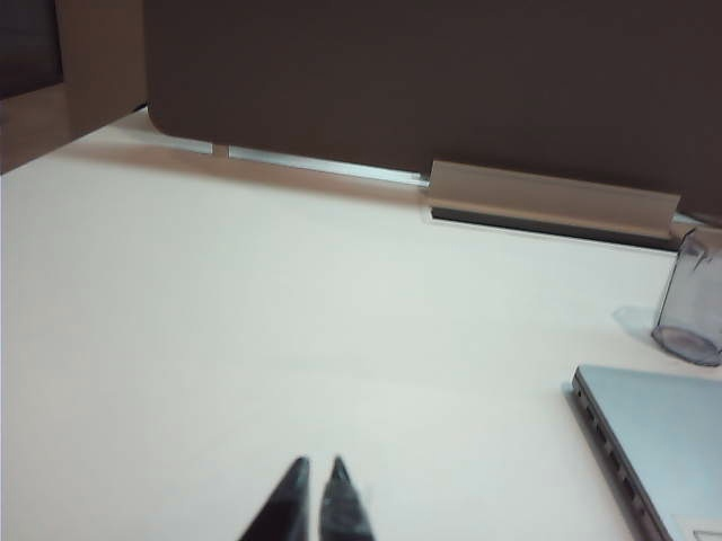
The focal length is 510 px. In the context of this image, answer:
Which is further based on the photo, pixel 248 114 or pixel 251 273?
pixel 248 114

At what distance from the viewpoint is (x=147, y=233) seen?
51.9 cm

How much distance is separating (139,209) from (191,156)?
21.7 cm

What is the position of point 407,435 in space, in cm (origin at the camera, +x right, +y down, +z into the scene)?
(2.4, 10.4, 32.6)

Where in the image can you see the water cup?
[690,298]

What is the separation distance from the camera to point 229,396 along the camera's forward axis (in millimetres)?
334

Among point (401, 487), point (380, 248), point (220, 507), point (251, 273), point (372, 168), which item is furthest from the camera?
point (372, 168)

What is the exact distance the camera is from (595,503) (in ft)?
0.989

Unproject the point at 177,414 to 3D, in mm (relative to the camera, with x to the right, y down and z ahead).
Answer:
(-118, 87, 314)

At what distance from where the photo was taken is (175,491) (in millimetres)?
267

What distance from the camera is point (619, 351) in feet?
1.505

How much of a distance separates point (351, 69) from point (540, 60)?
258 mm

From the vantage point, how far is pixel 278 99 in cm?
73.0

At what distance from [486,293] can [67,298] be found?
0.373 m

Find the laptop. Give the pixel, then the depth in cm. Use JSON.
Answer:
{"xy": [666, 441], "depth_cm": 32.4}

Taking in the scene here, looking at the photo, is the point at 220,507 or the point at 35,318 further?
the point at 35,318

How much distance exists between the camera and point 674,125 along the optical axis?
0.745m

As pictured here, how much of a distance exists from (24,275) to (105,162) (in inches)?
12.03

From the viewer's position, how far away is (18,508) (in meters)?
0.245
